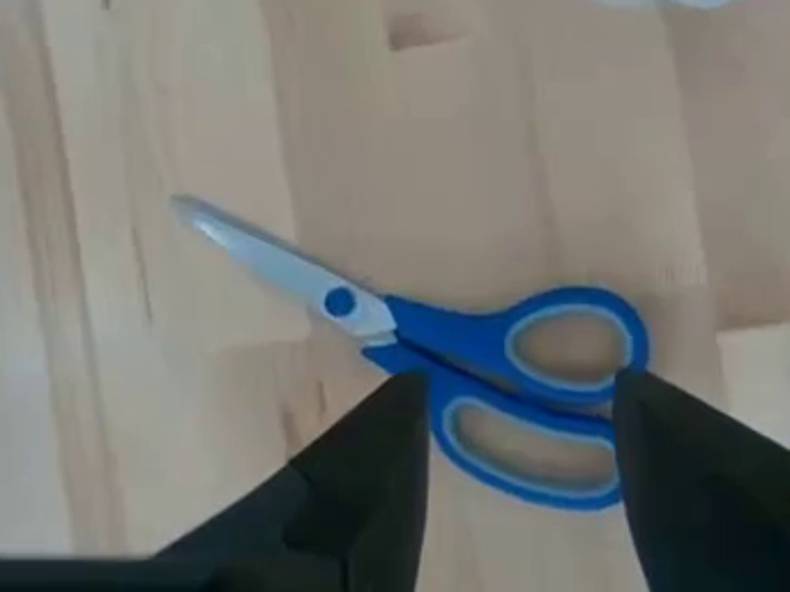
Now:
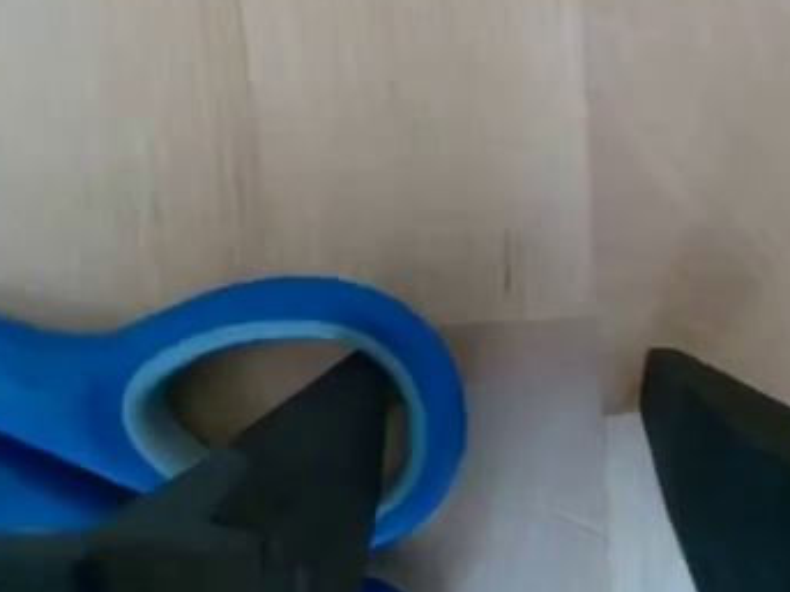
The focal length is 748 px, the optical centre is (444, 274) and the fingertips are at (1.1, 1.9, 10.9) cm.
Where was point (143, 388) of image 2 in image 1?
[512, 335]
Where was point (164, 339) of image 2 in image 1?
[521, 314]
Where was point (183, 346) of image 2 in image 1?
[529, 317]
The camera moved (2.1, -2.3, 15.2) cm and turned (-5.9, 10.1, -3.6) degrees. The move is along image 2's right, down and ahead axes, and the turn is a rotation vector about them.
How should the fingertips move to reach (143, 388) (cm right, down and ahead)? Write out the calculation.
Same point in image 1: (512, 335)
Lens distortion: small
Corrected for the turn = (512, 335) rotated by (5.9, -10.1, 3.6) degrees = (378, 258)
Parallax in x = 378 - 143 = 235 px
Pixels from centre = 378 - 444 = -66 px
Depth = (focal length * move right - pixels from centre * move ahead) / parallax = (748 * 2.1 - (-66) * 15.2) / 235 = (1570.8 - (-1003.2)) / 235 = 2574 / 235 = 11.0 cm
Right of the camera = (x - centre x) * depth / focal length = (143 - 444) * 11.0 / 748 = -4.4 cm
Down from the camera = (y - centre y) * depth / focal length = (388 - 274) * 11.0 / 748 = 1.7 cm
Offset = (right, down, depth) - fingertips = (-4.4, 1.7, 11.0) - (1.1, 1.9, 10.9) = (-5.5, -0.2, 0.1) cm
If I closed now, would that point be between the fingertips? no
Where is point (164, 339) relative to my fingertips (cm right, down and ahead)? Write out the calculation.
Same point in image 1: (521, 314)
Lens distortion: small
Corrected for the turn = (521, 314) rotated by (5.9, -10.1, 3.6) degrees = (389, 237)
Parallax in x = 389 - 164 = 225 px
Pixels from centre = 389 - 444 = -55 px
Depth = (focal length * move right - pixels from centre * move ahead) / parallax = (748 * 2.1 - (-55) * 15.2) / 225 = (1570.8 - (-836)) / 225 = 2406.8 / 225 = 10.7 cm
Right of the camera = (x - centre x) * depth / focal length = (164 - 444) * 10.7 / 748 = -4.0 cm
Down from the camera = (y - centre y) * depth / focal length = (339 - 274) * 10.7 / 748 = 0.9 cm
Offset = (right, down, depth) - fingertips = (-4.0, 0.9, 10.7) - (1.1, 1.9, 10.9) = (-5.1, -1.0, -0.2) cm
If I closed now, would that point be between the fingertips? no
